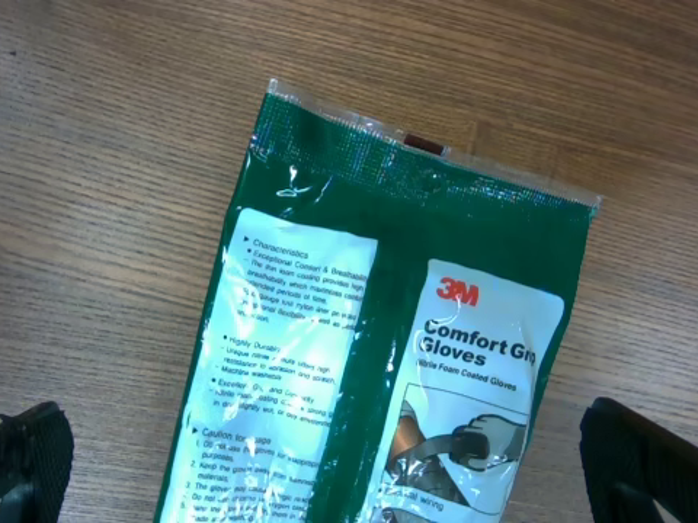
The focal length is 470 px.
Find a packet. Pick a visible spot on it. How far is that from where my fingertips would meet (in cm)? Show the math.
Where the fingertips would meet: at (332, 429), depth: about 9.5 cm
Packet: at (396, 278), depth: about 17.1 cm
Ahead = object depth - fingertip depth = 17.1 - 9.5 = 7.6 cm
Right of the fingertips: about 2.2 cm
Down from the fingertips: about -2.8 cm
Total distance = sqrt(ahead^2 + right^2 + down^2) = sqrt(7.6^2 + 2.2^2 + (-2.8)^2) = 8.4 cm
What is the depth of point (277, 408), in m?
0.167
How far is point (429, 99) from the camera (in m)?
0.188
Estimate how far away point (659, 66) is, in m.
0.203
